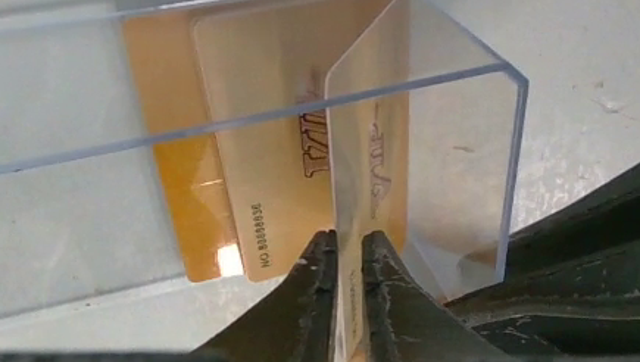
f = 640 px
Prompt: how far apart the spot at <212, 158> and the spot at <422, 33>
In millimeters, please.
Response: Approximately 67 mm

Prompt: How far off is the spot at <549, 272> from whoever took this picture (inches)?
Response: Approximately 5.2 in

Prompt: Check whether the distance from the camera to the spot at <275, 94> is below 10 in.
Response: Yep

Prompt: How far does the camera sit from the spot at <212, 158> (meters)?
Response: Approximately 0.179 m

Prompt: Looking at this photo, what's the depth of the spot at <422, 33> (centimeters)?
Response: Approximately 16.0 cm

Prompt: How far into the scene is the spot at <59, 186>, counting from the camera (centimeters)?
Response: Approximately 17.6 cm

